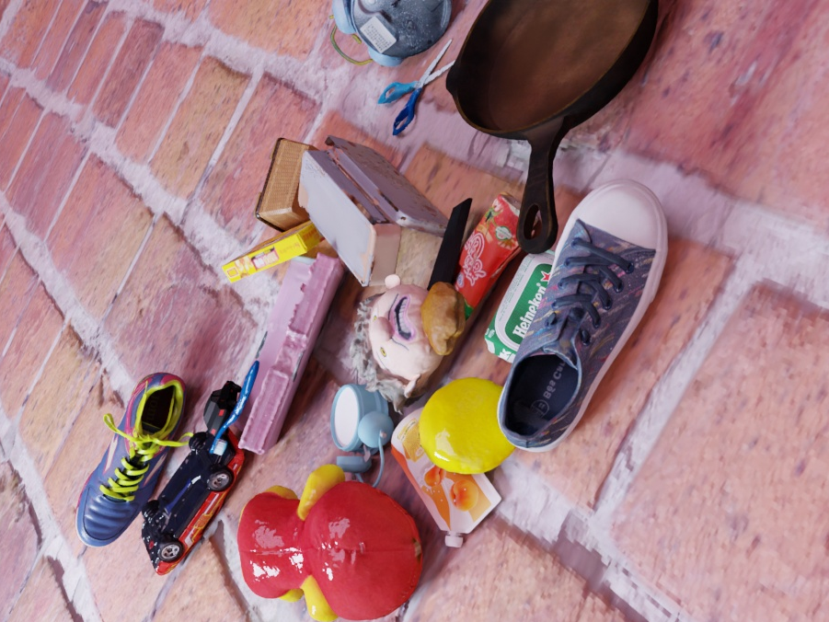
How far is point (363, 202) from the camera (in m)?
0.882
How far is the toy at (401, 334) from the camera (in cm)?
79.2
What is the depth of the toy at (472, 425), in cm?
74.3
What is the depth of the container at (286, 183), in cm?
107.1
